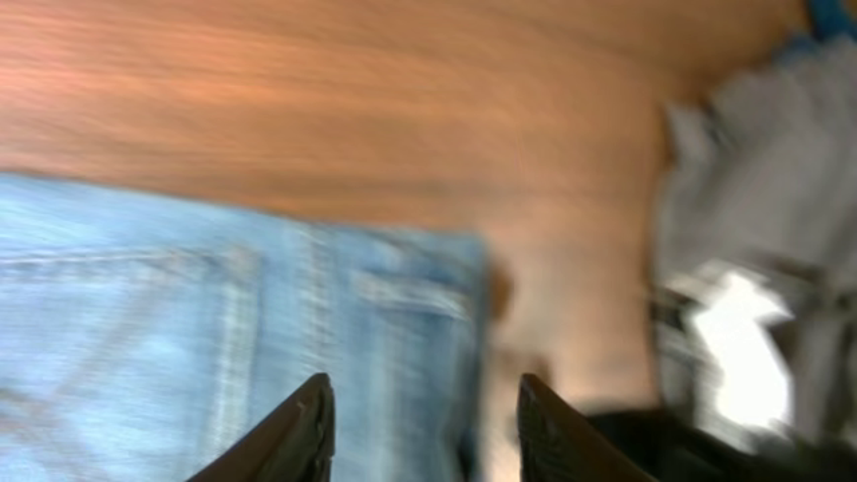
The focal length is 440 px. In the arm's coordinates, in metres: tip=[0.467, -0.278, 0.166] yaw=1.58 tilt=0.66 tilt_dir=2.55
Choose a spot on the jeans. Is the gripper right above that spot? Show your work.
Jeans: at (182, 303)
Where the gripper would land: (310, 318)
Offset right in the picture ≈ -0.066 m
Offset up in the picture ≈ 0.010 m
Picture right, in the arm's axes = (cos(yaw), sin(yaw)) = (cos(1.58), sin(1.58)) = (-0.009, 1.000)
Picture up, in the arm's axes = (-sin(yaw), cos(yaw)) = (-1.000, -0.009)
Move = offset right × picture right + offset up × picture up = -0.066 × (-0.009, 1.000) + 0.010 × (-1.000, -0.009) = (-0.009, -0.066) m
Target = tip + move = (0.467, -0.278) + (-0.009, -0.066) = (0.458, -0.344) m
Length of the move = √((-0.009)² + (-0.066)²) = 0.067 m
Lined up (within 0.02 m)? 0.067 ≥ 0.02, so no
